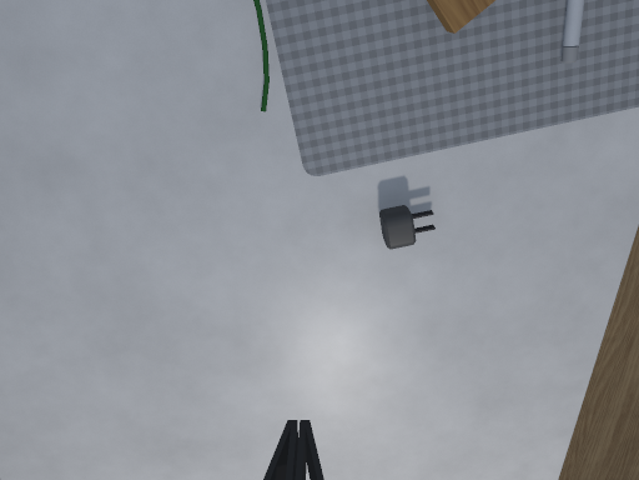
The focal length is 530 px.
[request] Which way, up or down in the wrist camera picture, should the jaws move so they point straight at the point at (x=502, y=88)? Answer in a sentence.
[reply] It has to go up to point at the point at (x=502, y=88).
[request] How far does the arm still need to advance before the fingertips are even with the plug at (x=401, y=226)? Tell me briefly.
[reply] 25.3 centimeters from the fingertips.
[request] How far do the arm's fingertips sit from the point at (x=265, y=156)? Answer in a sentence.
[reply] The fingertips are 27.3 centimeters from the point at (x=265, y=156).
